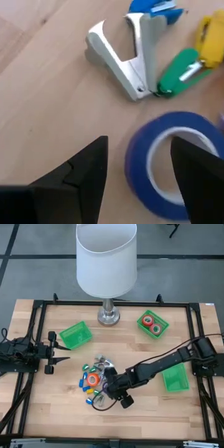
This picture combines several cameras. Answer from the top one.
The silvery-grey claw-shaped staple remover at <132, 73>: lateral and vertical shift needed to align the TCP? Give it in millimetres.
left: 4, then up: 33
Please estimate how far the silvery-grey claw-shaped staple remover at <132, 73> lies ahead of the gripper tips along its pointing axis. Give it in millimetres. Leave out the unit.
36
